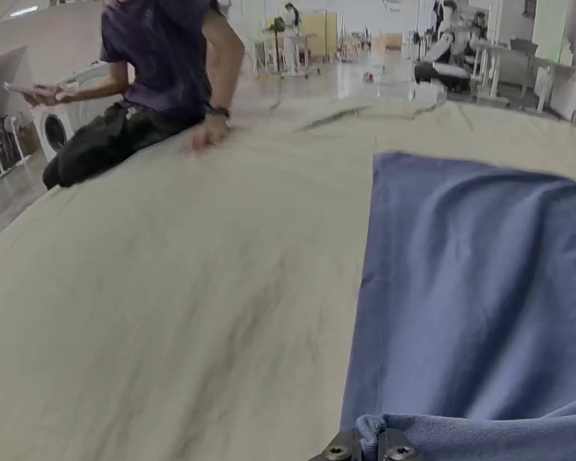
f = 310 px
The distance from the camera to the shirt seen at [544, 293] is 19.8 cm.
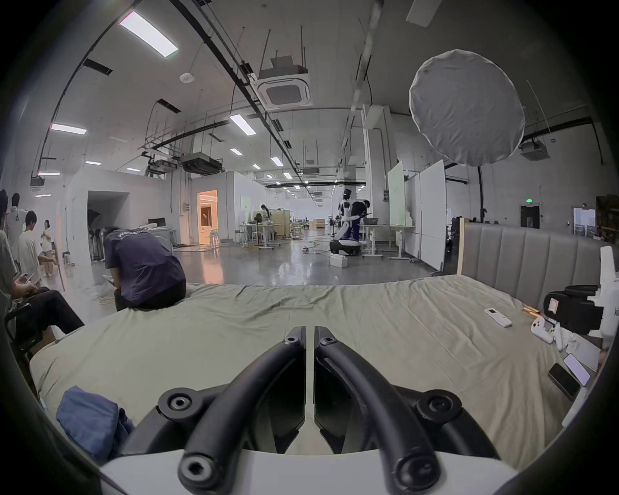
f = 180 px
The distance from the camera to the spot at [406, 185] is 379.9 cm.
